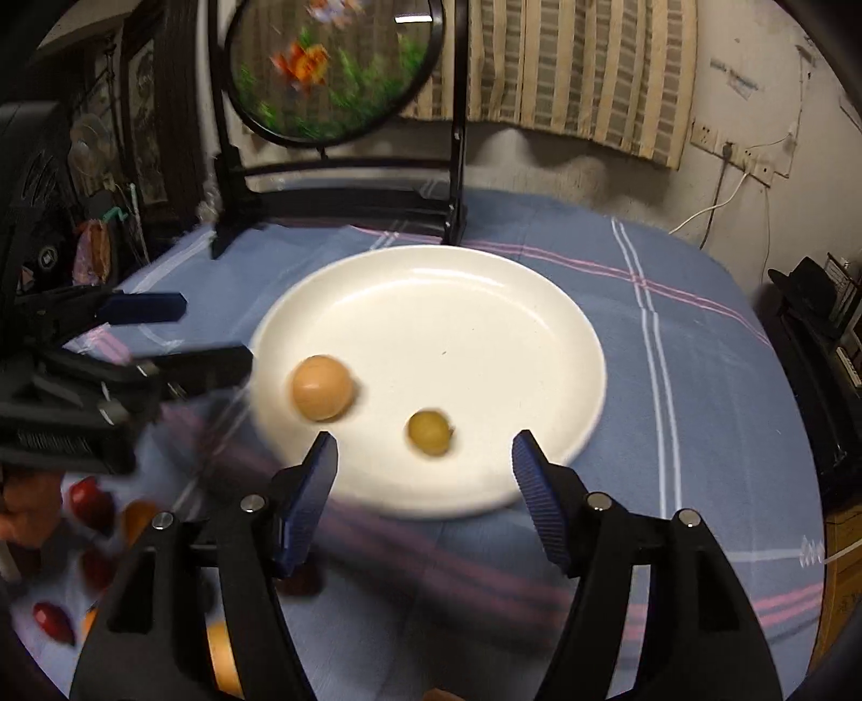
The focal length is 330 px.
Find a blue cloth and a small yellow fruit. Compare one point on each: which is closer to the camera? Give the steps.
Blue cloth: pixel (459, 607), depth ≈ 12.9 cm
Small yellow fruit: pixel (429, 432), depth ≈ 17.6 cm
Compare the depths: 12.9 < 17.6
Closer to the camera: blue cloth
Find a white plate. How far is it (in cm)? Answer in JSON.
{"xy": [462, 332], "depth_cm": 26.9}
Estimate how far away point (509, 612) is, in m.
0.12
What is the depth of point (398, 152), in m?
0.93
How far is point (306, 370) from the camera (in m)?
0.20
